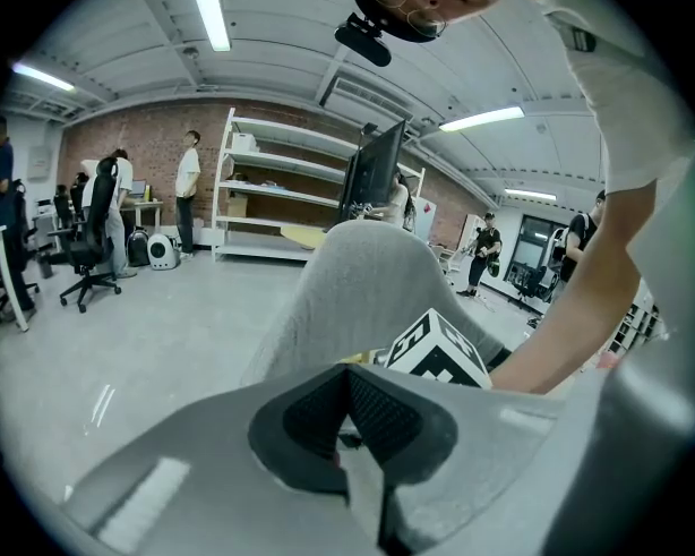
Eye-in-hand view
Checking: how far is the surface at column 188, row 263 from my camera right now? Answer in a sentence. -> The surface at column 188, row 263 is at a depth of 1642 mm.
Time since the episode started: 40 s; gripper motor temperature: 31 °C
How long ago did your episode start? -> 40 s ago.
which is deeper the surface at column 240, row 148 or the surface at column 408, row 261
Answer in a sentence. -> Between the surface at column 240, row 148 and the surface at column 408, row 261, the object deeper in the scene is the surface at column 240, row 148.
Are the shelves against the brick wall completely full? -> No, they're mostly empty.
For this image, is the chair at column 360, row 275 less than 200 mm away from the camera? True or false? -> False.
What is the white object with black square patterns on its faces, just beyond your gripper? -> It is a cube with black-and-white marker patterns on it.
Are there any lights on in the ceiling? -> Yes, several are lit.
Work out how far the surface at column 486, row 176 is from the camera's viewpoint. Answer in a sentence. -> The surface at column 486, row 176 has a depth from the camera of 2870 mm.
